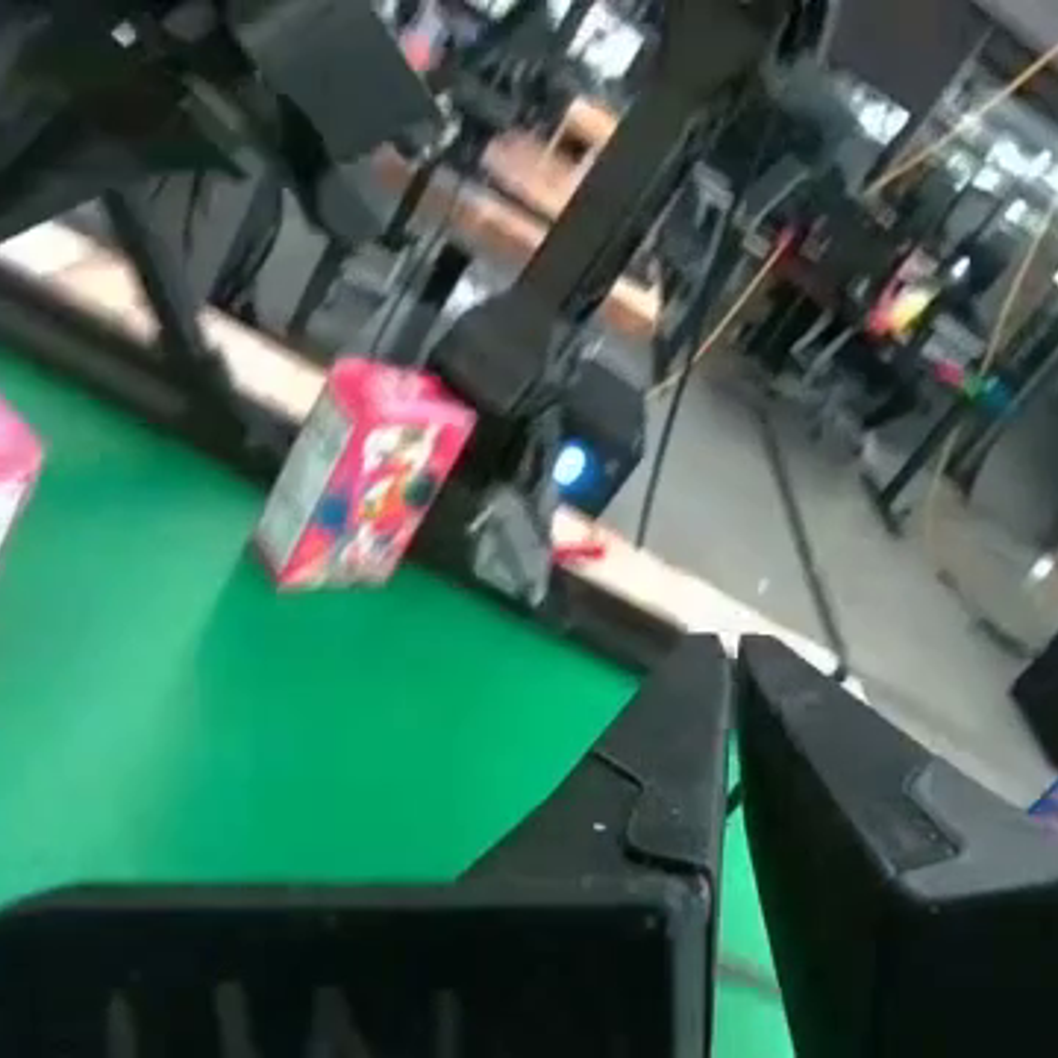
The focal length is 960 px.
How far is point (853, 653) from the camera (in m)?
3.181
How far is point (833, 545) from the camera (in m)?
4.002
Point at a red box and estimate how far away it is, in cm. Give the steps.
Pixel: (386, 430)
Edges: (312, 585), (415, 370)
Apparent size = √((415 − 312)² + (585 − 370)²) = 238 px
True size ≈ 13.2 cm
Distance = focal length × true size ÷ apparent size = 960 × 13.2 ÷ 238 = 53.2 cm
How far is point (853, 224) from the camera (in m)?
4.534
